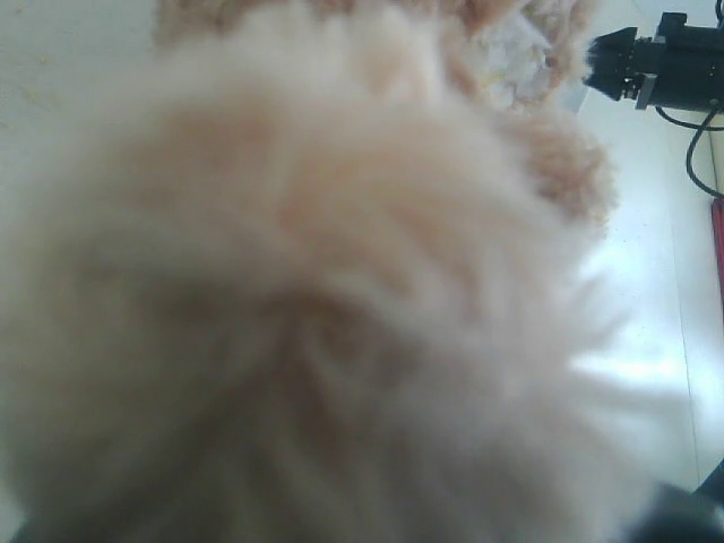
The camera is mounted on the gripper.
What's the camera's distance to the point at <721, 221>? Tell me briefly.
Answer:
The point at <721, 221> sits about 110.5 cm away.
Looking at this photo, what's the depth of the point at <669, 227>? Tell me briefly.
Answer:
About 82.3 cm.
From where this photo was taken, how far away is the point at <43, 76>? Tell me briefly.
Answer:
It's about 19.7 cm away.
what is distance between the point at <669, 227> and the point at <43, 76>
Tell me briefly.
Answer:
Close to 84.3 cm.
